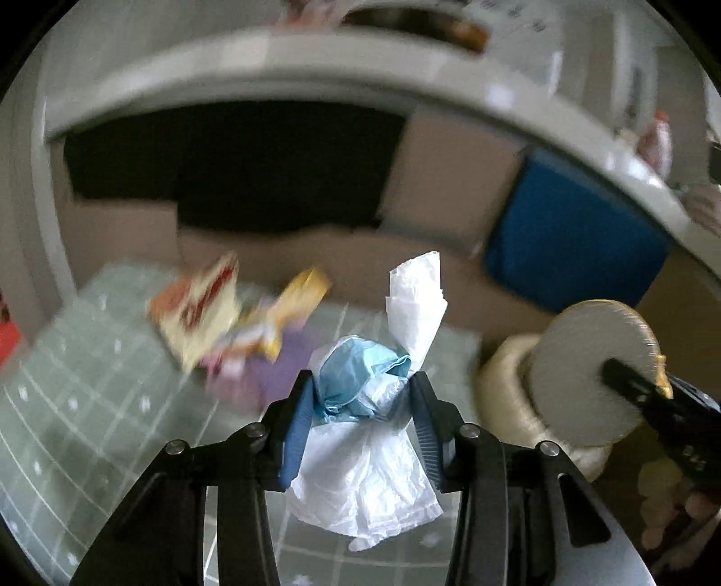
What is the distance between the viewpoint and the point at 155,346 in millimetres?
253

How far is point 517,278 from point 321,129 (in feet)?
0.998

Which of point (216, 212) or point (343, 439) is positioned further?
point (216, 212)

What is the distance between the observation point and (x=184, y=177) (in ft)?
0.937

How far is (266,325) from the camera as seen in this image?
0.250 meters

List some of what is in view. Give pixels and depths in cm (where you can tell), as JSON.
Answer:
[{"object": "bin", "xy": [504, 392], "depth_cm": 27.8}, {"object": "green checked table", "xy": [90, 405]}]

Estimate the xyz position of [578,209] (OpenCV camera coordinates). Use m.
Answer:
(0.283, -0.122, 0.263)

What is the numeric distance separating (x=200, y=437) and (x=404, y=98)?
0.391 m

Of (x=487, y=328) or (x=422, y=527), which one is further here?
(x=487, y=328)

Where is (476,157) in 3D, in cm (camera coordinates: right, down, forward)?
(13.0, -16.5, 26.2)

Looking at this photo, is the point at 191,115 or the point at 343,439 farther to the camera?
the point at 191,115

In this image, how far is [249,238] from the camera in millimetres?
346

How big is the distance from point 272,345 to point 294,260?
0.151m

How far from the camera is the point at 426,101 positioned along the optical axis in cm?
23.7

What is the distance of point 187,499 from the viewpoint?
0.164 ft

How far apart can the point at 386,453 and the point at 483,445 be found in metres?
0.056

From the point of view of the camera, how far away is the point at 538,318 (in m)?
0.371

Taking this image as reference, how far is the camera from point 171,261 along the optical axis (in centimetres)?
38.1
